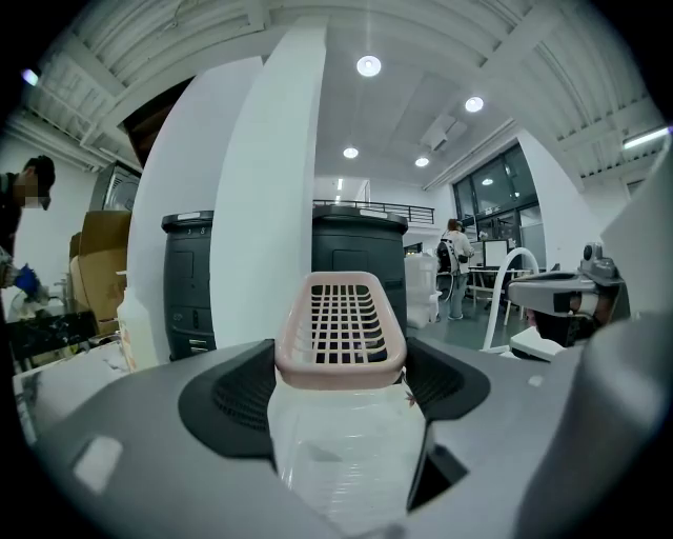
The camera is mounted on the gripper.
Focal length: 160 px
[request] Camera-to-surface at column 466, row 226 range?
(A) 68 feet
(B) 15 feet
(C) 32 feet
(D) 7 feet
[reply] (B)
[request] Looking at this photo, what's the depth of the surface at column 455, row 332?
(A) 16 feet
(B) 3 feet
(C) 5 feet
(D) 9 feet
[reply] (C)
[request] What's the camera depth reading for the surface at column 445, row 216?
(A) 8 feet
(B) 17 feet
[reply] (B)
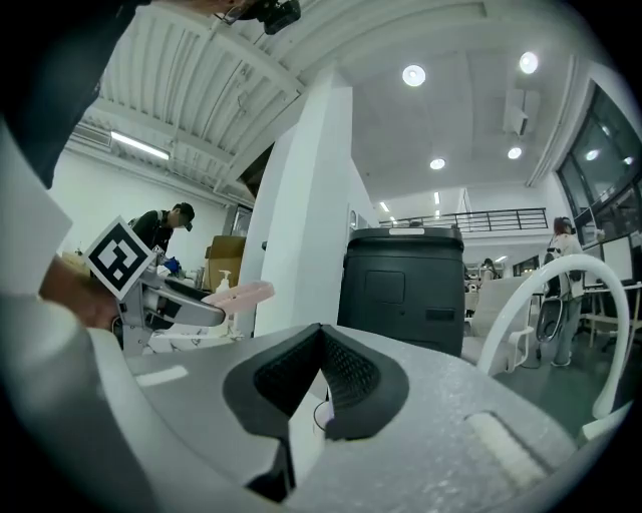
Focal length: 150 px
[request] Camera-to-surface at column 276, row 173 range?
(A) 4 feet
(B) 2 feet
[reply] (A)
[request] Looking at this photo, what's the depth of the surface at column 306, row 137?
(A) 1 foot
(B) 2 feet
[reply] (B)
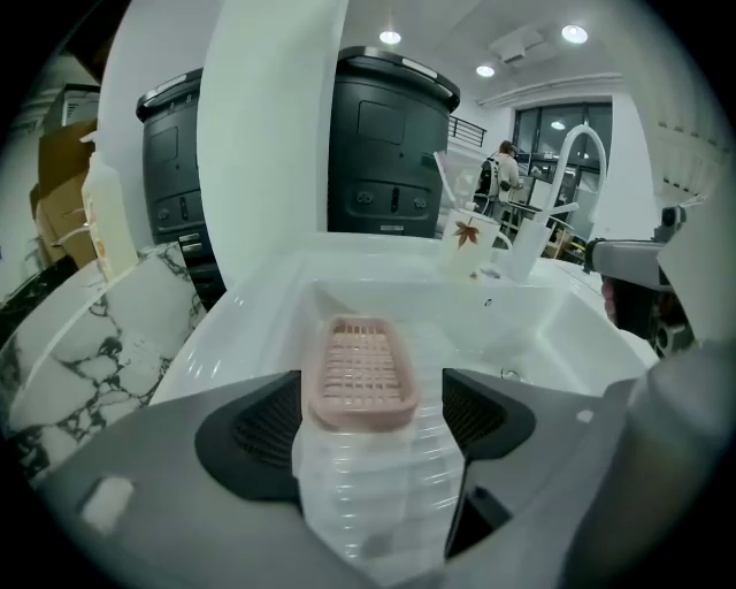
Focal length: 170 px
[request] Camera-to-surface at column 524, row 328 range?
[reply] 1 foot
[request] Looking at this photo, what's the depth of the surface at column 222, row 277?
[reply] 1 foot
